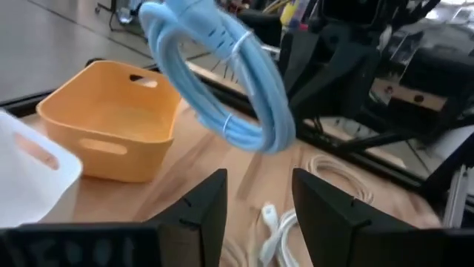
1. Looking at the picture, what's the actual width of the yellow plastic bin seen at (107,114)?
0.191 m.
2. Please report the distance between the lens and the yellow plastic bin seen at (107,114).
0.398 m.
